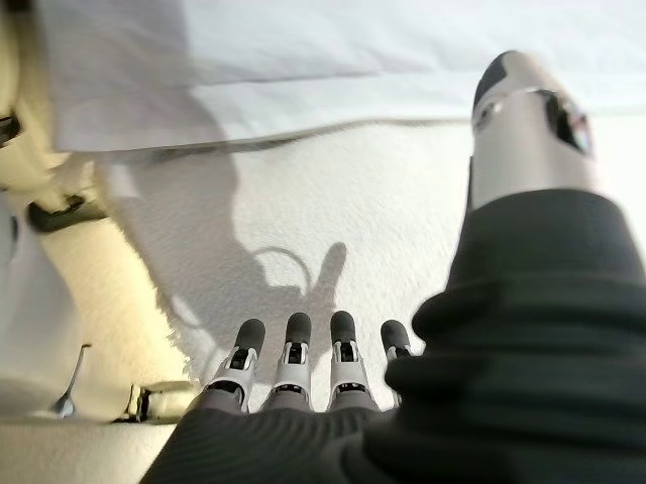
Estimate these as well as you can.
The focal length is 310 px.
[request] How much deeper does pixel <163, 420> sit in the image than pixel <493, 50>?
[reply] 21.5cm
[request] Need depth of pixel <531, 45> from the camera.
[reply] 31.8cm
[request] Now find how far pixel <493, 50> is from pixel <551, 52>.
[reply] 6.3cm
[request] distance camera pixel <56, 433>
[reply] 49.6cm
[request] What distance separates pixel <551, 52> from the camera?
[reply] 31.9cm
[request] Find the depth of pixel <443, 241>.
[reply] 25.2cm
[request] Estimate the true distance between pixel <531, 45> and pixel <56, 438>.
[reply] 82.3cm
